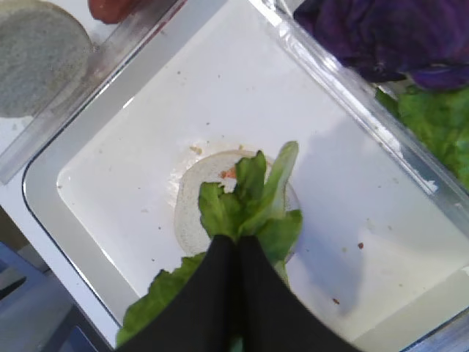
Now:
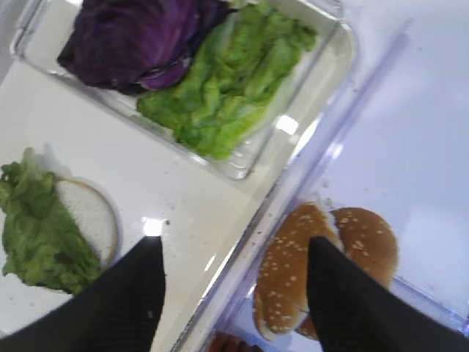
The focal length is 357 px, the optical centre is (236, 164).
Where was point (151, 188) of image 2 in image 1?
[346, 196]
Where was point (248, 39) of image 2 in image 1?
out of view
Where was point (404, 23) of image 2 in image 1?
out of view
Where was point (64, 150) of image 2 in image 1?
[257, 122]
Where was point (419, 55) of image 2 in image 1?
out of view
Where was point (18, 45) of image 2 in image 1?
out of view
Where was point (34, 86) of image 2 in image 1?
[244, 35]
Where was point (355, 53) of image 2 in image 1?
out of view
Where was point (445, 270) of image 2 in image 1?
out of view
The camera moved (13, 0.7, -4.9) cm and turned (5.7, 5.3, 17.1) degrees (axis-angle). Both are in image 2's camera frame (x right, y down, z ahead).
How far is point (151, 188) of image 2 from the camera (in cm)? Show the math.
Match in image 1: (346, 196)
Lens distortion: small
Without the rotation = (346, 196) rotated by (-5.7, -5.3, -17.1) degrees = (322, 202)
Disparity in x = 322 − 151 = 171 px
Pixels from centre = 322 − 236 = 86 px
Depth = (focal length × move right − pixels from centre × move ahead) / disparity = (357 × 13 − 86 × (-4.9)) / 171 = (4641 − (-421.4)) / 171 = 5062.4 / 171 = 29.6 cm
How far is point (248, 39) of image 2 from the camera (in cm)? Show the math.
Match in image 1: out of view, so can't triangulate
Estimated depth ≈ 27.0 cm
